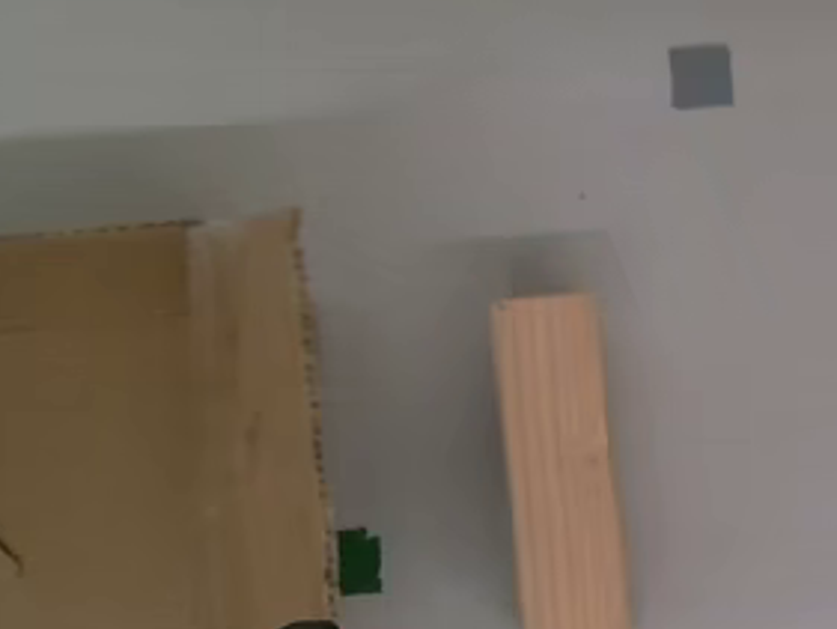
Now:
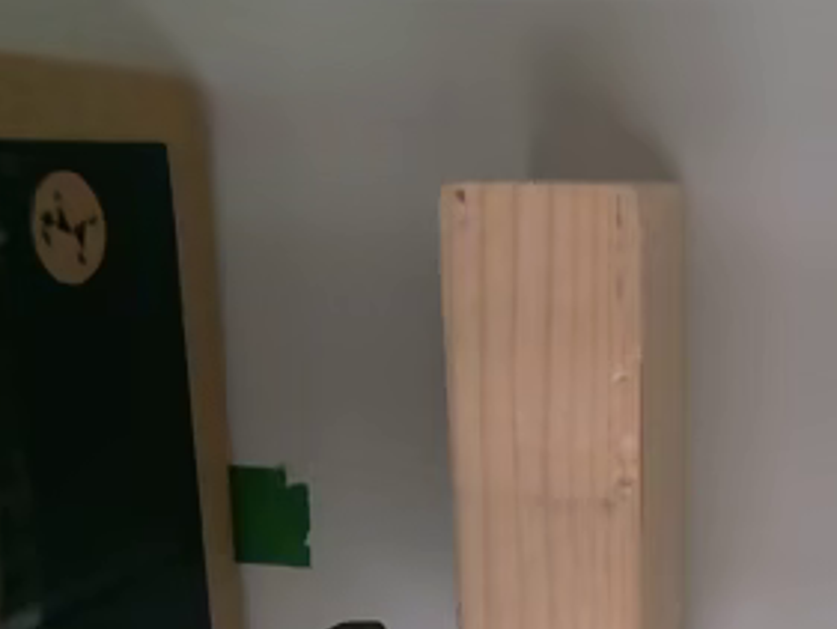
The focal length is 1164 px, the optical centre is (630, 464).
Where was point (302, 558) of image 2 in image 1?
[376, 587]
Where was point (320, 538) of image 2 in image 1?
[387, 572]
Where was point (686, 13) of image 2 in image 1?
[591, 240]
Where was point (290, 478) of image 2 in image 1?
[369, 533]
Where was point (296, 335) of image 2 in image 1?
[371, 443]
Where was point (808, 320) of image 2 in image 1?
[679, 396]
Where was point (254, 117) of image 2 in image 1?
[343, 318]
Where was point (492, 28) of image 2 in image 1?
[484, 257]
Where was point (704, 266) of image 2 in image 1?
[616, 373]
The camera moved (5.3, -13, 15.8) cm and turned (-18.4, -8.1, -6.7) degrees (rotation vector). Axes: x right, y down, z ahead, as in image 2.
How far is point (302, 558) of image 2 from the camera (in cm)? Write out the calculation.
Match in image 1: (376, 587)
Lens distortion: small
With the camera's turn undone = (376, 587) rotated by (18.4, 8.1, 6.7) degrees = (551, 189)
Disparity in y = 189 − 558 = -369 px
Pixels from centre = 189 − 464 = -275 px
Depth = (focal length × move down − pixels from centre × move ahead) ÷ disparity = (1164 × (-13) − (-275) × 15.8) ÷ (-369) = (-15132 − (-4345)) ÷ (-369) = -10787 ÷ (-369) = 29.2 cm
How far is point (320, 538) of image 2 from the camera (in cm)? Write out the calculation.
Match in image 1: (387, 572)
Lens distortion: small
With the camera's turn undone = (387, 572) rotated by (18.4, 8.1, 6.7) degrees = (563, 175)
Disparity in y = 175 − 538 = -363 px
Pixels from centre = 175 − 464 = -289 px
Depth = (focal length × move down − pixels from centre × move ahead) ÷ disparity = (1164 × (-13) − (-289) × 15.8) ÷ (-363) = (-15132 − (-4566.2)) ÷ (-363) = -10565.8 ÷ (-363) = 29.1 cm
